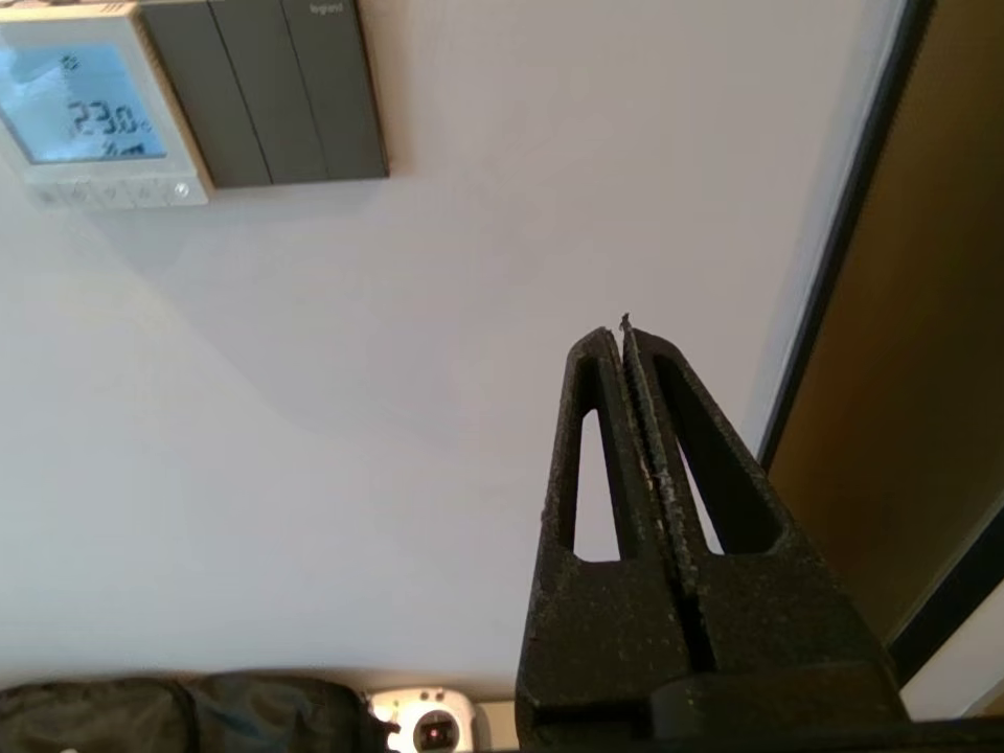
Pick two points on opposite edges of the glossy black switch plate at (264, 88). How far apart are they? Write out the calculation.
Physical size ≈ 9.4 cm
Edges: (176, 95), (370, 81)
Apparent size = √((370 - 176)² + (95 - 81)²) = 195 px
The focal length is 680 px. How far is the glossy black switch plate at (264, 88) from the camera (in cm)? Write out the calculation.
Distance from the camera = focal length · physical size / apparent size = 680 · 9.4 / 195 = 32.8 cm
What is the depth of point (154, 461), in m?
0.53
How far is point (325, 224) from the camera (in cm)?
39.3
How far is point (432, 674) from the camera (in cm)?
83.2
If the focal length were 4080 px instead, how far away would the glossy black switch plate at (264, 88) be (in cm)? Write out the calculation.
Distance from the camera = focal length · physical size / apparent size = 4080 · 9.4 / 195 = 196.7 cm
